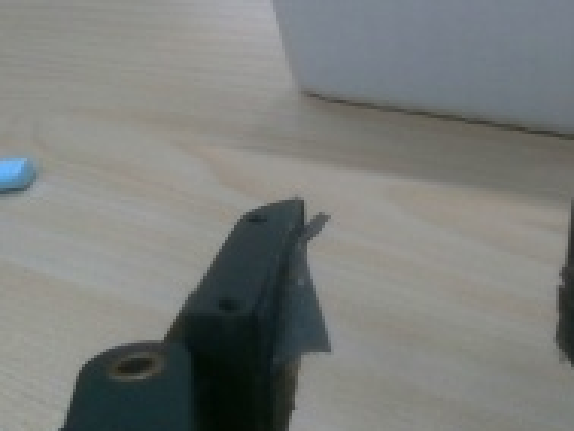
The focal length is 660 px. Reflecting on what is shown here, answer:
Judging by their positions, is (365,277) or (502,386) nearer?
(502,386)

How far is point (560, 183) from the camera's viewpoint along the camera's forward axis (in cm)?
18.8

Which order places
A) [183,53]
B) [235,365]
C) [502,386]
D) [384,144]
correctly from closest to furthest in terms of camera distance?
[235,365]
[502,386]
[384,144]
[183,53]

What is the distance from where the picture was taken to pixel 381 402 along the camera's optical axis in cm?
14.7

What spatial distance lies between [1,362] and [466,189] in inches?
5.35

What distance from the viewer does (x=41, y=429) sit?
0.16m

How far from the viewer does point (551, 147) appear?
0.20m

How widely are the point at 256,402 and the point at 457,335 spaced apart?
0.307ft

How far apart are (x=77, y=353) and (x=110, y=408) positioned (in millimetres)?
123

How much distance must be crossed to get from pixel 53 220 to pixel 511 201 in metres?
0.15

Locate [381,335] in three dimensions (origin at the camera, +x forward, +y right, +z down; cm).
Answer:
(16.1, 2.3, 2.9)

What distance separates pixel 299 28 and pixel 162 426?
0.20 metres

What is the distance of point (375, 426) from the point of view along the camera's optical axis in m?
0.14

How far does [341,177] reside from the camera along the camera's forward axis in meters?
0.21

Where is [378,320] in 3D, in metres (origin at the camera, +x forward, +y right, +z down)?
(0.165, 0.023, 0.026)

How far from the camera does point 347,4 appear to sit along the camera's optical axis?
217 millimetres

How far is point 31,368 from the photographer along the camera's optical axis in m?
0.18

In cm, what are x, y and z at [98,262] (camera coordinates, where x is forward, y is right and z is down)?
(20.6, -5.5, 1.4)

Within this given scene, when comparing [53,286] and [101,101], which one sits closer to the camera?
[53,286]

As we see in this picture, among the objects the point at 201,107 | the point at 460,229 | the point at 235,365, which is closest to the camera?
the point at 235,365

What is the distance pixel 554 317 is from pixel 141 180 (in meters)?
0.14

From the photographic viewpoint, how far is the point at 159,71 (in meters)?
0.30

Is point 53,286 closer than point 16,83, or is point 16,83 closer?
point 53,286
